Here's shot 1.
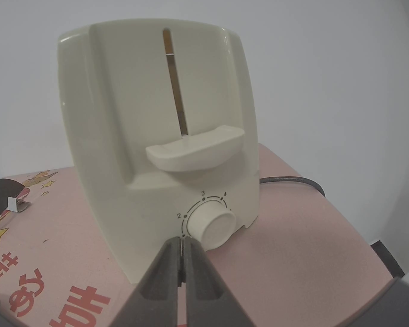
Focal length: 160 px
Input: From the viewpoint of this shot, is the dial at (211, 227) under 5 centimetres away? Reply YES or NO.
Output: NO
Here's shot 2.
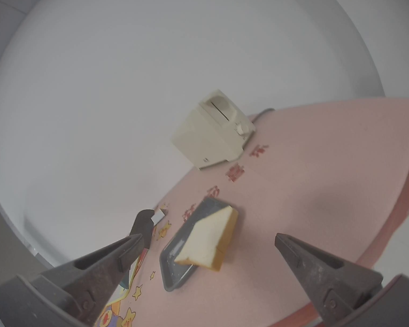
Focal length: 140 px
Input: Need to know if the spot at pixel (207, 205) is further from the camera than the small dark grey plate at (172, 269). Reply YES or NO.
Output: YES
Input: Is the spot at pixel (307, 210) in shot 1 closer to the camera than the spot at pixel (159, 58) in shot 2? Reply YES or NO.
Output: YES
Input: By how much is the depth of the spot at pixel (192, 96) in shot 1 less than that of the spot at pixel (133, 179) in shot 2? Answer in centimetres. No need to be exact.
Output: 54 centimetres
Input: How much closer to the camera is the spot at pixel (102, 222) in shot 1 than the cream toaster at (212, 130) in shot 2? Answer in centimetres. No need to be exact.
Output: 24 centimetres
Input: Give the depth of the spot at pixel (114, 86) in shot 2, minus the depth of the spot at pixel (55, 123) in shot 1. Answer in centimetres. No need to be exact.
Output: 20 centimetres
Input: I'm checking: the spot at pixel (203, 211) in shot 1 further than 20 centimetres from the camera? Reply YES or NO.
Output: NO
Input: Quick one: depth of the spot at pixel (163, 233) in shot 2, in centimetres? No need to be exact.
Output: 33 centimetres
